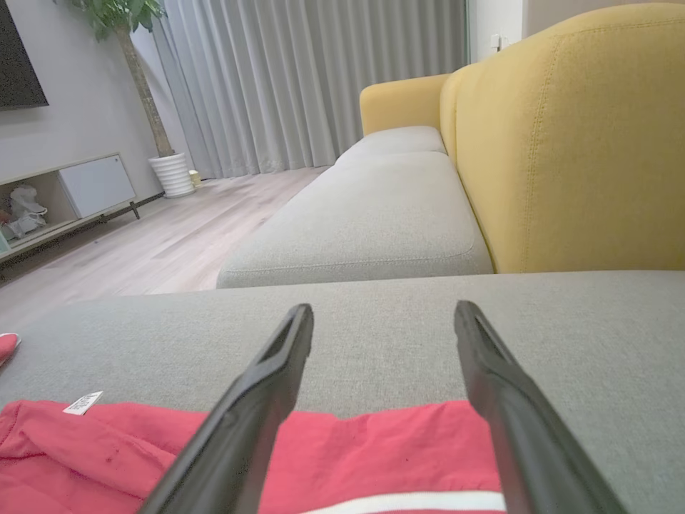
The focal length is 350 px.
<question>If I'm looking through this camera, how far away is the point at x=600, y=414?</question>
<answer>Approx. 23 cm</answer>
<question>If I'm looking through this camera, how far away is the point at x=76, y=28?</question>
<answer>Approx. 294 cm</answer>
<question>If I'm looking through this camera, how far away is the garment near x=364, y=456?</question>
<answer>Approx. 21 cm</answer>
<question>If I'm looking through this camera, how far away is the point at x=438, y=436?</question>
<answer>Approx. 21 cm</answer>
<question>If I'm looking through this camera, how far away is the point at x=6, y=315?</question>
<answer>Approx. 163 cm</answer>
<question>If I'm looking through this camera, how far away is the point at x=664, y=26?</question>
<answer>Approx. 40 cm</answer>
